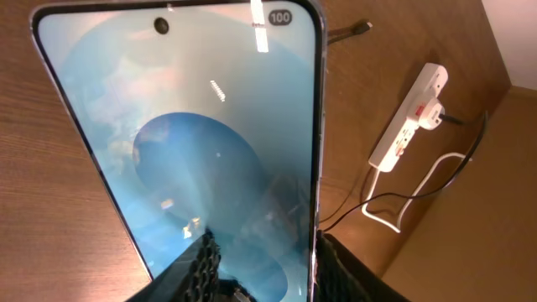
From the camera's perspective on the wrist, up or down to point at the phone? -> Up.
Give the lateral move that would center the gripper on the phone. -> Left: 20 millimeters.
